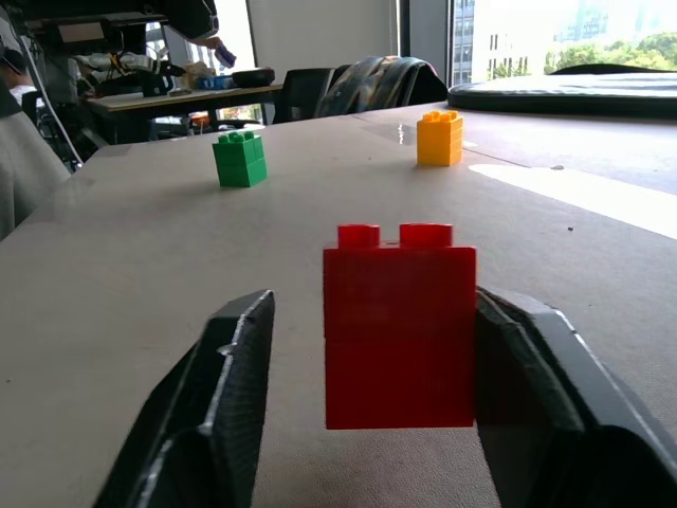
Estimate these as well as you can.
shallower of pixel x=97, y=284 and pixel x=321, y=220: Pixel x=97, y=284
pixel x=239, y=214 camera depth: 28 cm
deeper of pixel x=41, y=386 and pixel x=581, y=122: Pixel x=581, y=122
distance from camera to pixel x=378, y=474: 9 cm
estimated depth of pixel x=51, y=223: 31 cm
